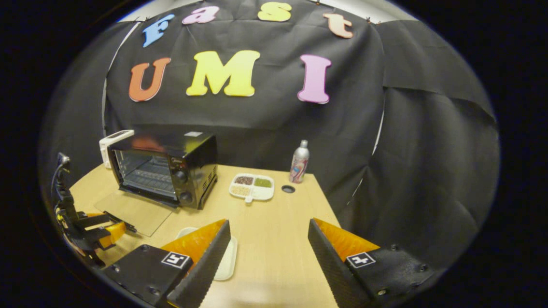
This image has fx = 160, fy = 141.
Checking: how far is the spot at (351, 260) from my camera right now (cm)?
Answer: 6.1
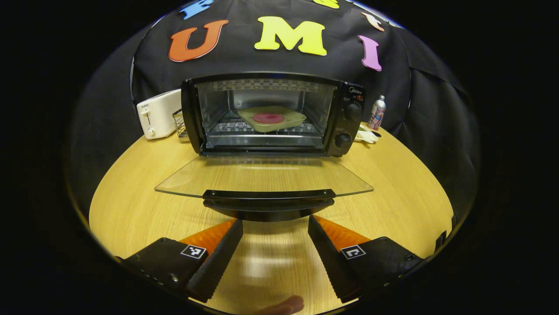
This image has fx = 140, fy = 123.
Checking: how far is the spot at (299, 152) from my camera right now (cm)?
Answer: 26.5
